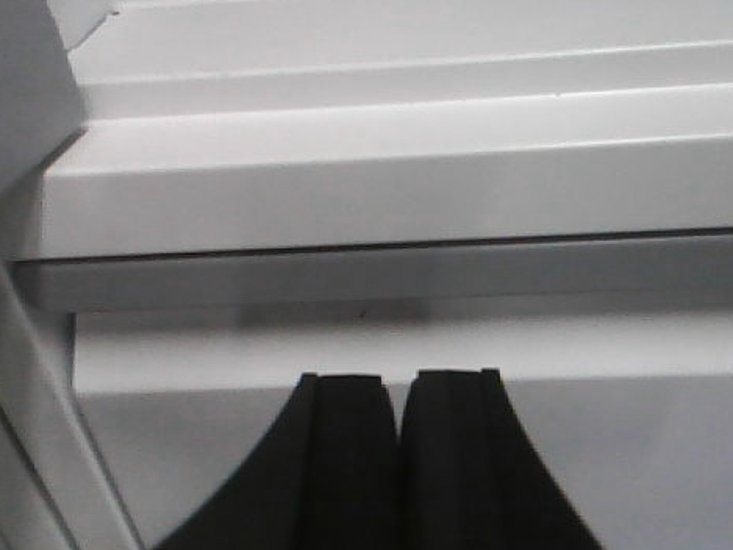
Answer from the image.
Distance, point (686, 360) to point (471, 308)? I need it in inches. 2.2
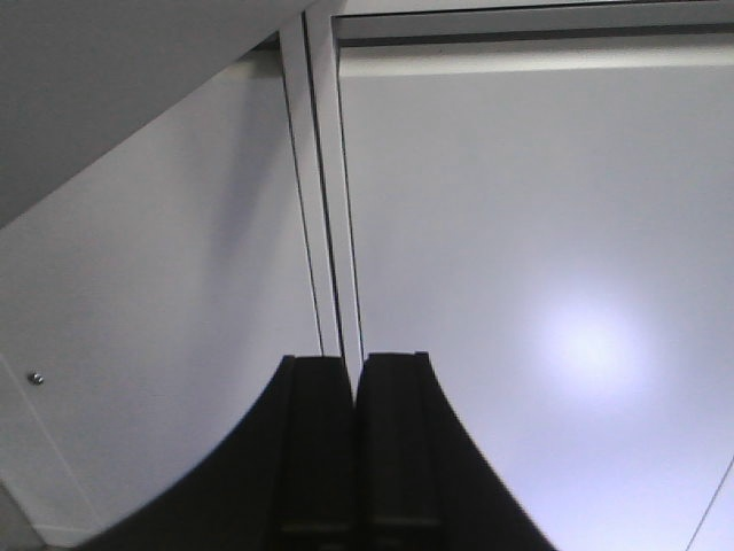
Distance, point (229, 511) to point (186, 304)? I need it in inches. 22.2
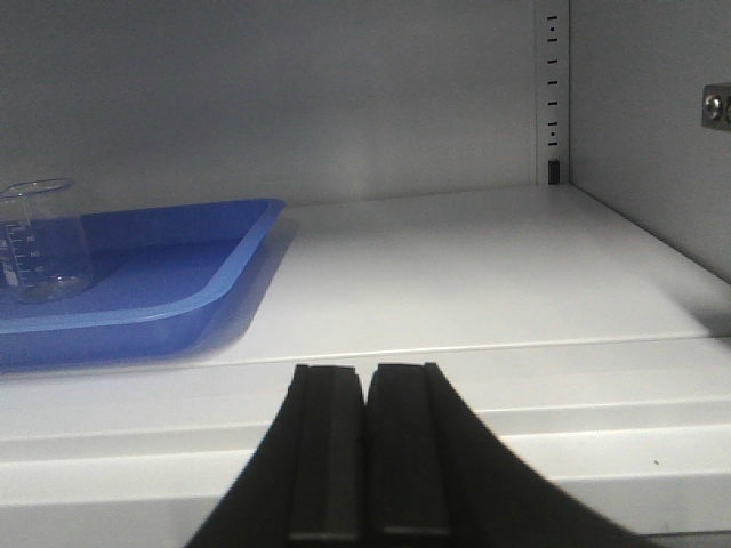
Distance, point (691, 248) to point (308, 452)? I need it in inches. 13.7
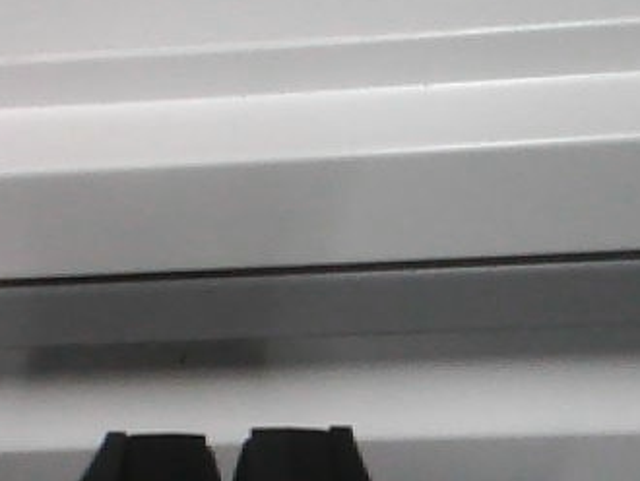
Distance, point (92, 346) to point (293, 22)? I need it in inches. 3.1
